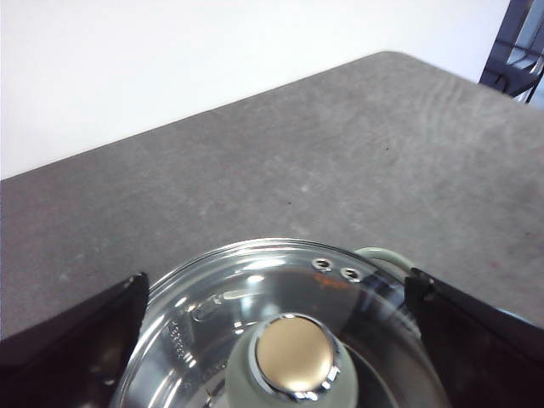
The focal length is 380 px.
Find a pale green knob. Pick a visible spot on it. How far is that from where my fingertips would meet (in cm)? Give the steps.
Where the fingertips would meet: at (278, 282), depth ≈ 13.3 cm
Pale green knob: at (293, 356), depth ≈ 19.8 cm
Forward = object depth − fingertip depth = 19.8 − 13.3 = 6.5 cm
Right of the fingertips ≈ 0.8 cm
Down from the fingertips ≈ 5.1 cm
Distance = √(forward² + right² + down²) = √(6.5² + 0.8² + 5.1²) = 8.3 cm
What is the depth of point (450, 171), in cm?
62.9
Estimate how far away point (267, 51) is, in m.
0.766
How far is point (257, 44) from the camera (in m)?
0.742
